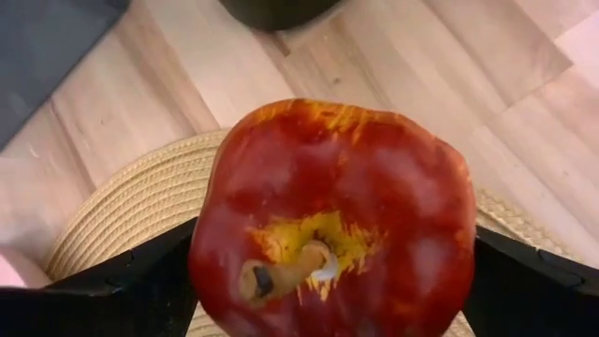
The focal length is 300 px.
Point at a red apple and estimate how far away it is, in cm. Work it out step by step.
Location: (346, 206)
Opposite edges: (199, 217), (474, 217)
Span in the image = 474 - 199 = 275 px
Real span ≈ 6.3 cm
Depth = focal length × real span / span in the image = 300 × 6.3 / 275 = 6.9 cm
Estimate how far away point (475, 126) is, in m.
0.120
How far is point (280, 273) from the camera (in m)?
0.061
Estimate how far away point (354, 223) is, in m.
0.063
